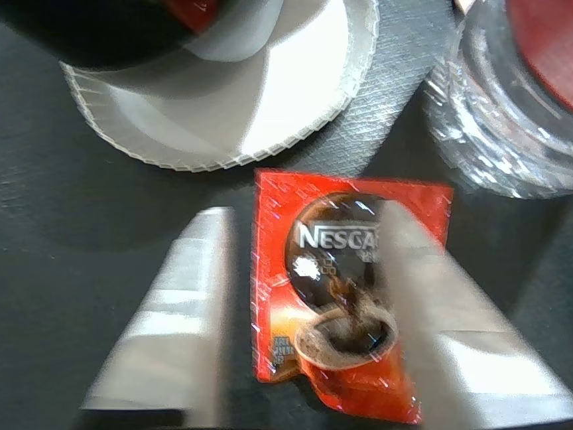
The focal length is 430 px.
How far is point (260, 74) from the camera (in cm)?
15.9
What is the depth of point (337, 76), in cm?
15.8
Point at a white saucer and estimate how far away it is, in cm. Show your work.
Location: (196, 115)
Edge pixels: (96, 131), (373, 51)
Span in the image = sqrt((373 - 96)^2 + (131 - 51)^2) = 288 px
Real span: about 10.4 cm
Depth = focal length * real span / span in the image = 430 * 10.4 / 288 = 15.5 cm
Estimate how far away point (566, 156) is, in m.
0.11
